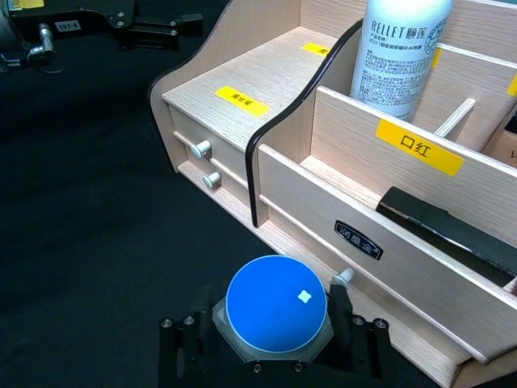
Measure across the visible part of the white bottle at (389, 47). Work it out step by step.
Real size ~ 4.3 cm
Edge pixels: (360, 38), (432, 61)
Size in the image = sqrt((432 - 360)**2 + (61 - 38)**2) = 76 px
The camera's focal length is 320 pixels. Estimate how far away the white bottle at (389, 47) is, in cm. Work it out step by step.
Distance = focal length * real size / size in the image = 320 * 4.3 / 76 = 18.1 cm
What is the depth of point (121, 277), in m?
0.24
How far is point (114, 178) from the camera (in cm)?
31.7
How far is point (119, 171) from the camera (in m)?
0.32
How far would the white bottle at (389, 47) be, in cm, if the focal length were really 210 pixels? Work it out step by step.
Distance = focal length * real size / size in the image = 210 * 4.3 / 76 = 11.9 cm
